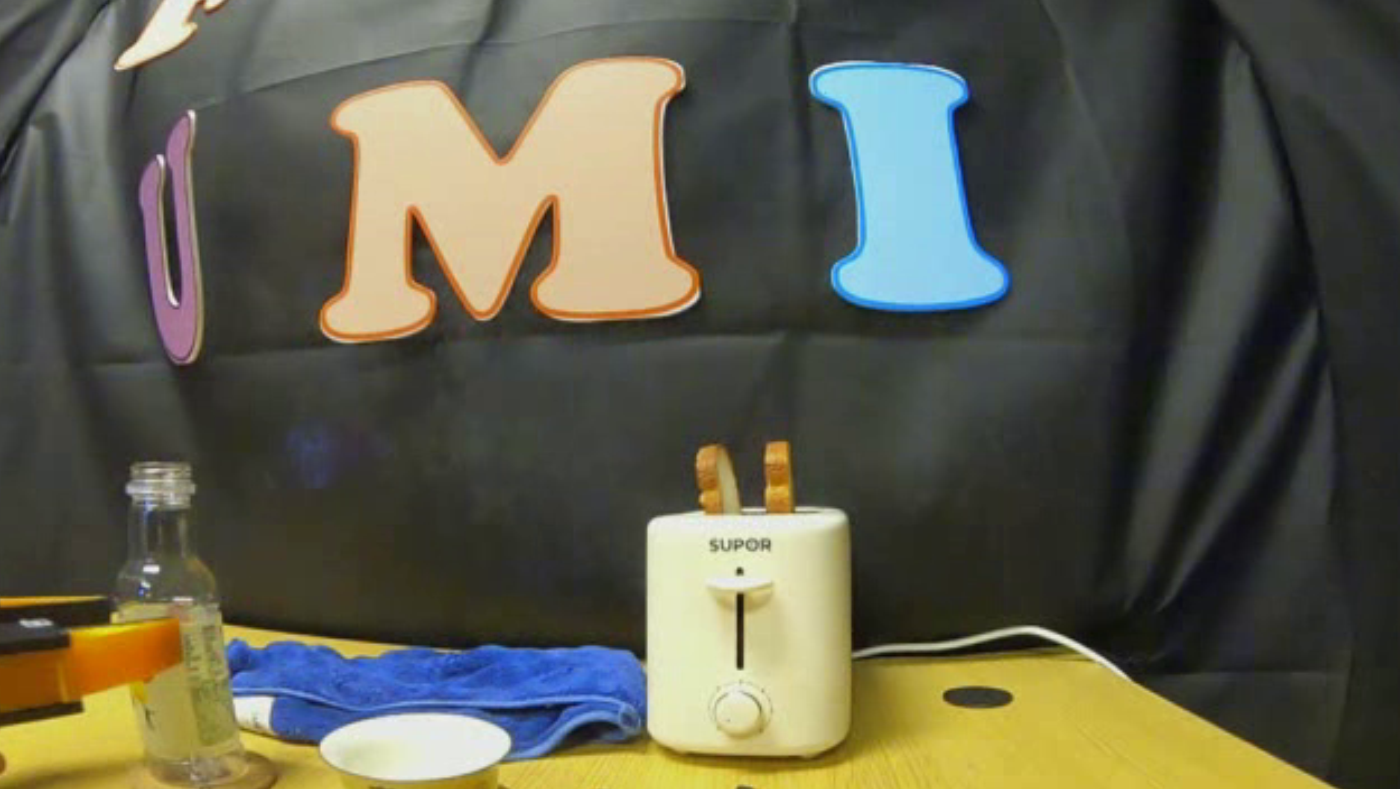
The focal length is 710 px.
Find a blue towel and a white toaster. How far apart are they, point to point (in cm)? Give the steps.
Blue towel: at (556, 698), depth ≈ 45.2 cm
White toaster: at (744, 653), depth ≈ 40.5 cm
Offset across the image ≈ 13.1 cm
Depth offset = 45.2 - 40.5 = 4.7 cm
Total distance = √(offset across the image² + depth offset²) = √(13.1² + 4.7²) = 13.9 cm
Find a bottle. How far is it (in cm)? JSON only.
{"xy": [198, 758], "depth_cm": 30.1}
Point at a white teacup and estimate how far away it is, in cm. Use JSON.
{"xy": [417, 758], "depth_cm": 28.5}
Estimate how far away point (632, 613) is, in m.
0.687
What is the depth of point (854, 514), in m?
0.623
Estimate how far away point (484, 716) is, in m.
0.437
